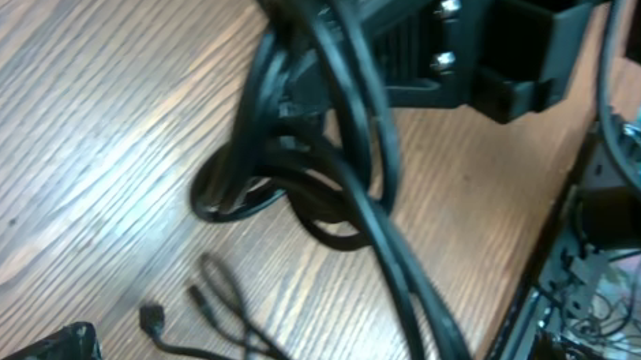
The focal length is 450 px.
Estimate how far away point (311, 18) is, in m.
0.121
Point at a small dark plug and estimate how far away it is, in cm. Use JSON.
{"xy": [152, 314], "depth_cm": 31.8}
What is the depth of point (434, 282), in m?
0.406
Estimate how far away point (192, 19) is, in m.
0.368
